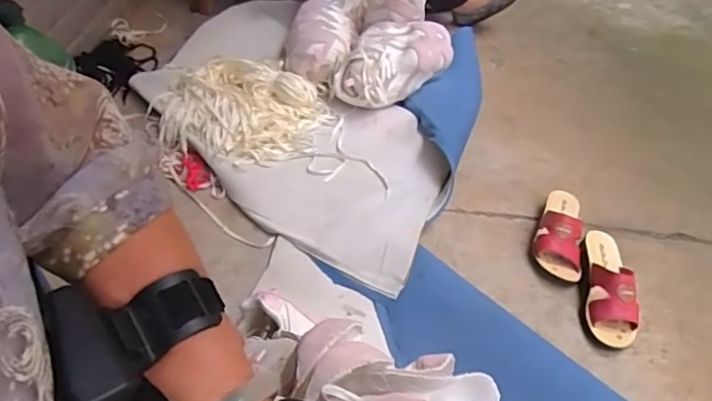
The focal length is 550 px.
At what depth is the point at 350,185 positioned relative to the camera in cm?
109.6

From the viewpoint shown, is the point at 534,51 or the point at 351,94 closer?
the point at 351,94

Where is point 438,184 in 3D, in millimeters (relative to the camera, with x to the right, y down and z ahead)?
(162, -32, 1090)

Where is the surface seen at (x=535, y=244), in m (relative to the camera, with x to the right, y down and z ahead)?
(0.331, 0.081, 1.027)

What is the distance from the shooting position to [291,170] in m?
1.110

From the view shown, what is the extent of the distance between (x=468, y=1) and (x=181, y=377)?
4.987 ft

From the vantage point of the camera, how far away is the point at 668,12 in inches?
72.44

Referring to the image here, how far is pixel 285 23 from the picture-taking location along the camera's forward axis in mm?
1462

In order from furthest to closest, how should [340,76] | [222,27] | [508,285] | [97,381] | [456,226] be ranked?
[222,27]
[340,76]
[456,226]
[508,285]
[97,381]

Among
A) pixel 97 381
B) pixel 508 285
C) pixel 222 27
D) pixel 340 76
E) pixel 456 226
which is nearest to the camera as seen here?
pixel 97 381

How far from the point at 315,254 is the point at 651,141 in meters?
0.875

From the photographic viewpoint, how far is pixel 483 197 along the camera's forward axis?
1150 mm

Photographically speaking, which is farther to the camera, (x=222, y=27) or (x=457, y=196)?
(x=222, y=27)

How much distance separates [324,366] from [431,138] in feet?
2.480

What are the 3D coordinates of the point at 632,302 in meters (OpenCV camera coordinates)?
(0.447, 0.165, 0.906)

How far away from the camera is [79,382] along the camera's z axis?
0.824 ft

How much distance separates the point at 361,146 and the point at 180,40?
62.6cm

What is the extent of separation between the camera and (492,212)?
1119 millimetres

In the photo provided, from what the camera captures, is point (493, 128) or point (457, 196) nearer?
point (457, 196)

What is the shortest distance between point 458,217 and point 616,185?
0.377m

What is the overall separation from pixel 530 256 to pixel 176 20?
3.642 ft

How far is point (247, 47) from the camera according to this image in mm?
1449

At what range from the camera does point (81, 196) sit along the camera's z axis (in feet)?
0.932
